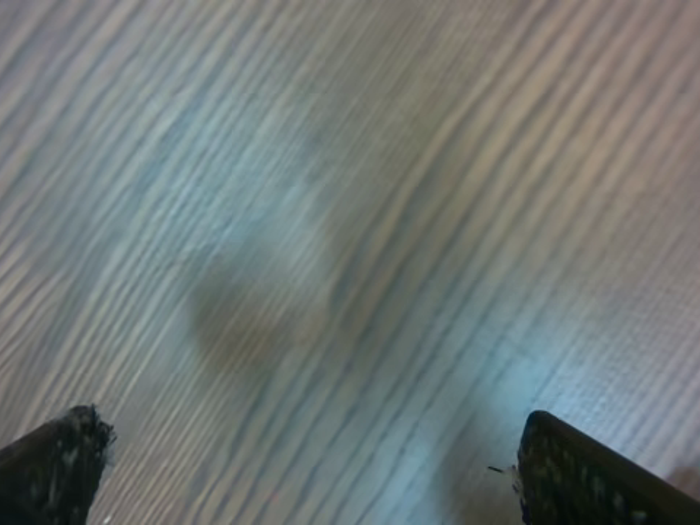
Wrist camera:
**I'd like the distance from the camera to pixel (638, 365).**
22.2 centimetres

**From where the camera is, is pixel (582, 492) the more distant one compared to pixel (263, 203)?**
no

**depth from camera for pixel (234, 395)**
20.3 centimetres

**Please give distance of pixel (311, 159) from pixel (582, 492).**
15.6 centimetres

